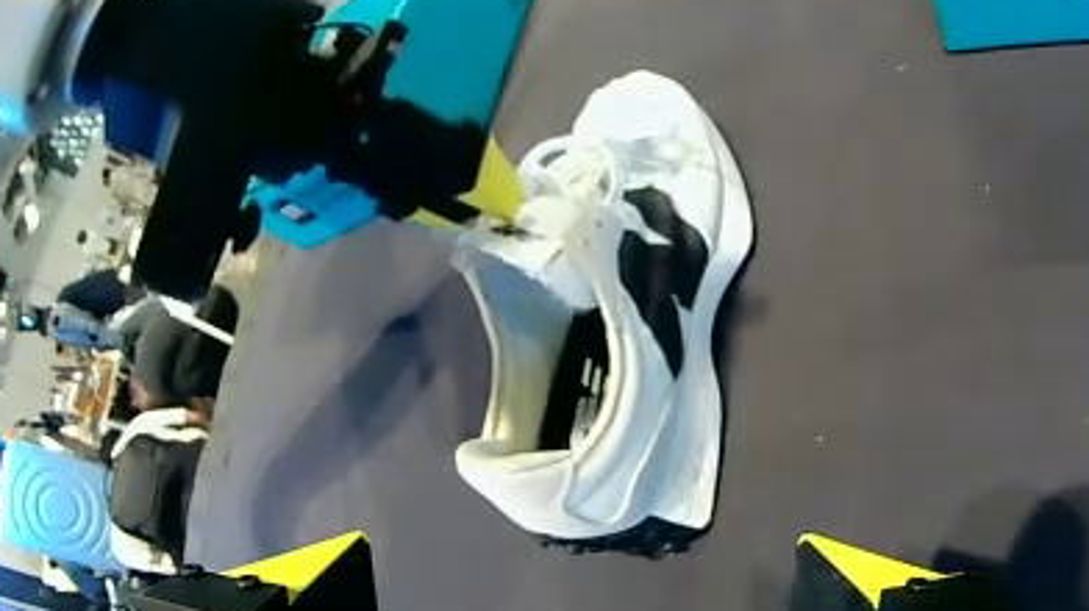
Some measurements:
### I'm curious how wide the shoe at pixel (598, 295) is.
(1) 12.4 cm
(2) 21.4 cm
1

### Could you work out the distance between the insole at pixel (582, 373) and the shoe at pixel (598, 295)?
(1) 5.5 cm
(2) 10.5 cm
1

